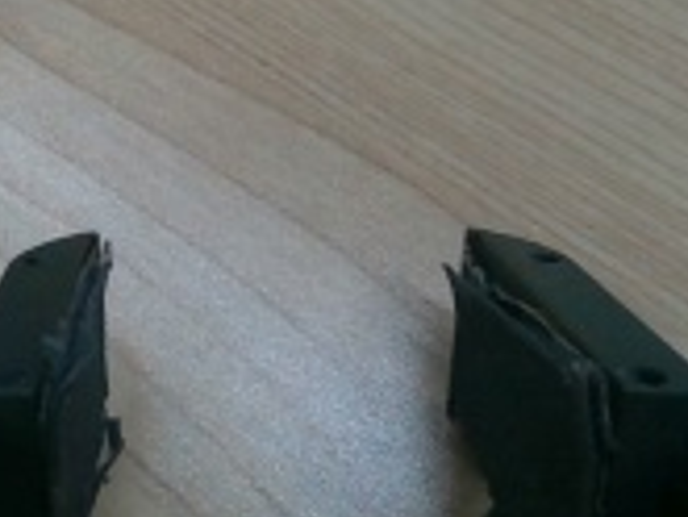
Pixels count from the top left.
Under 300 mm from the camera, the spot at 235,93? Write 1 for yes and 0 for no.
1
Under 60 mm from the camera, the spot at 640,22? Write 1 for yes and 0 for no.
0
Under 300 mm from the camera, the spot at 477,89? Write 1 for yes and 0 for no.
1
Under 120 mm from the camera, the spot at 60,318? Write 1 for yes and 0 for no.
1
